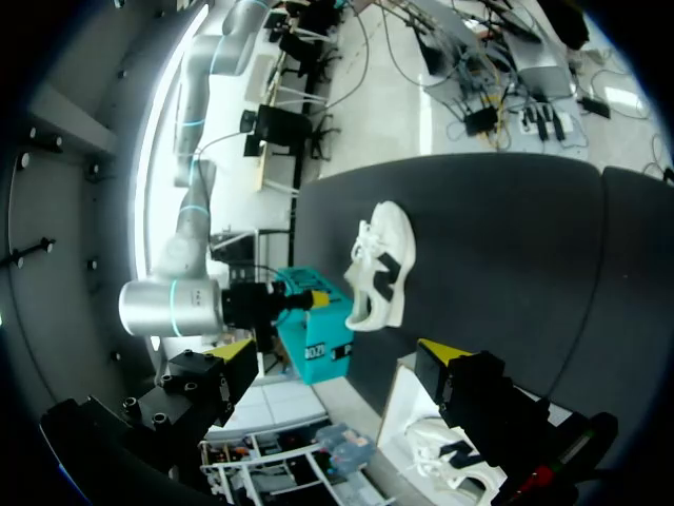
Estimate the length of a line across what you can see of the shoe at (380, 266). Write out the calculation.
Real size: about 27.5 cm
Endpoints: (366, 330), (394, 203)
Apparent size = sqrt((394 - 366)^2 + (330 - 203)^2) = 130 px
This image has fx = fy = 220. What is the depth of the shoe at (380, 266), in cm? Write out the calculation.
Distance = focal length * real size / apparent size = 220 * 27.5 / 130 = 46.5 cm
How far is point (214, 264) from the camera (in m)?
2.747
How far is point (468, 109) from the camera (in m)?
0.809
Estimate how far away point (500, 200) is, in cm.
27.7
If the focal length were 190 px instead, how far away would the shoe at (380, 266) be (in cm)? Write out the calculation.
Distance = focal length * real size / apparent size = 190 * 27.5 / 130 = 40.2 cm
